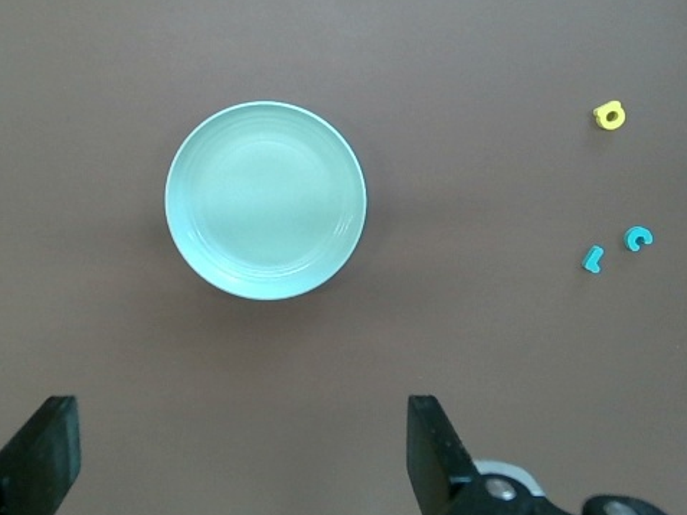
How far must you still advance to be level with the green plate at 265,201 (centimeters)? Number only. 40.9
